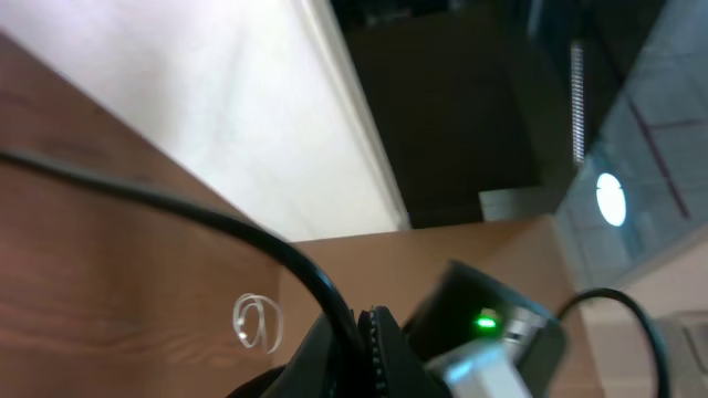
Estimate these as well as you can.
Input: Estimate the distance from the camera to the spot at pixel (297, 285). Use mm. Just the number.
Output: 1031
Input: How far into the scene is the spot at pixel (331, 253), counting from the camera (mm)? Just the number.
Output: 1054
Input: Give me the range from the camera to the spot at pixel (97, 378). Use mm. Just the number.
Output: 490
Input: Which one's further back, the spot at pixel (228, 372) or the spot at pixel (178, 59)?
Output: spot at pixel (228, 372)
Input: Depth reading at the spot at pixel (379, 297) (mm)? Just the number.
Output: 958
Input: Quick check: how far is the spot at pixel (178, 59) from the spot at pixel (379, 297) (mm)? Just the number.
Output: 724
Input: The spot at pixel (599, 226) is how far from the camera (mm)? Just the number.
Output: 3139
